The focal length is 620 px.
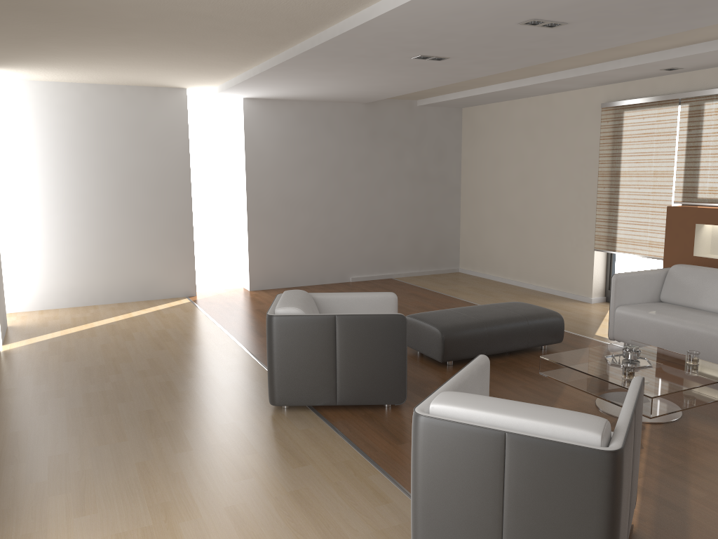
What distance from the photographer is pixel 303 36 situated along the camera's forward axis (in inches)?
188

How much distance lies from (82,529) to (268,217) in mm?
5841

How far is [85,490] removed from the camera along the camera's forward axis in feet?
10.2

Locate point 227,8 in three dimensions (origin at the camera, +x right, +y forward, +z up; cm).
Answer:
(-84, 395, 165)

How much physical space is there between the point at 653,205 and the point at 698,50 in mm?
1824

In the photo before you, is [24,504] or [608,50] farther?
[608,50]

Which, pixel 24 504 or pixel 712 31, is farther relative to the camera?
pixel 712 31

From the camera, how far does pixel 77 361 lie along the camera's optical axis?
207 inches

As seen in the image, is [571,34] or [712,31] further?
[712,31]

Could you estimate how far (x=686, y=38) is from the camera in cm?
493

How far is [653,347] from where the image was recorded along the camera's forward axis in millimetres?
4473

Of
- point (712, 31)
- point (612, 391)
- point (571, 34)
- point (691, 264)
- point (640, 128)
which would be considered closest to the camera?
point (612, 391)

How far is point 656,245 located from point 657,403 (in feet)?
10.8

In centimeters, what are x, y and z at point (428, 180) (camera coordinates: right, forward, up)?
(104, 933, 133)

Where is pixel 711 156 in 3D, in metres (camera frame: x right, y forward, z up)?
(3.36, 5.93, 1.07)

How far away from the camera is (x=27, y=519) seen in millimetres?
2848

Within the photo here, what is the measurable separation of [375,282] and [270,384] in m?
4.95

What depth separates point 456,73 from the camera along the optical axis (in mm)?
6084

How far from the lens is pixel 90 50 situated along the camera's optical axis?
523cm

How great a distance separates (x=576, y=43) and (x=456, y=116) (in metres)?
4.75

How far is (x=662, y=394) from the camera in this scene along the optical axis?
353cm

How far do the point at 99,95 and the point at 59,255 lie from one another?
6.28 feet

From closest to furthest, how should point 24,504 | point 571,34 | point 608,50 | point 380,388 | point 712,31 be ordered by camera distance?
point 24,504 → point 380,388 → point 571,34 → point 712,31 → point 608,50
